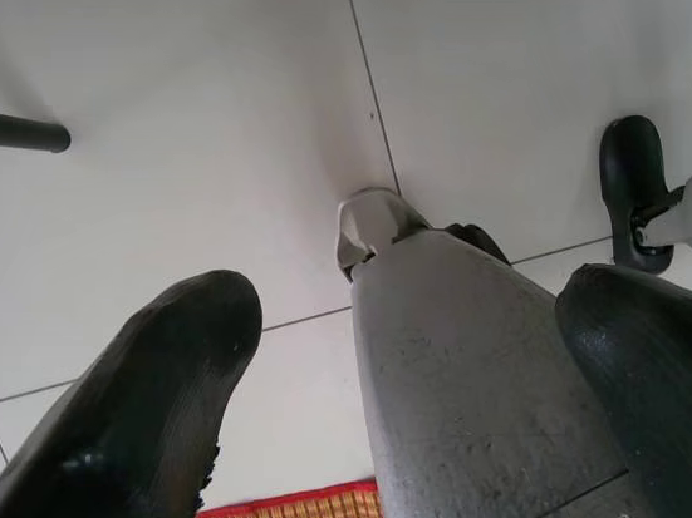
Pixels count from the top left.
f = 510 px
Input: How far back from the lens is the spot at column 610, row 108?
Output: 59.7 cm
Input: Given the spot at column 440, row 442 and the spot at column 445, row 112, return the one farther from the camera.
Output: The spot at column 445, row 112
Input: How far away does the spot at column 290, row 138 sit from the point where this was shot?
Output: 61.2 cm
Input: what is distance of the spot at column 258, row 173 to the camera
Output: 61.9 cm
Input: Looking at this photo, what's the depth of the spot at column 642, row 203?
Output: 58.7 cm
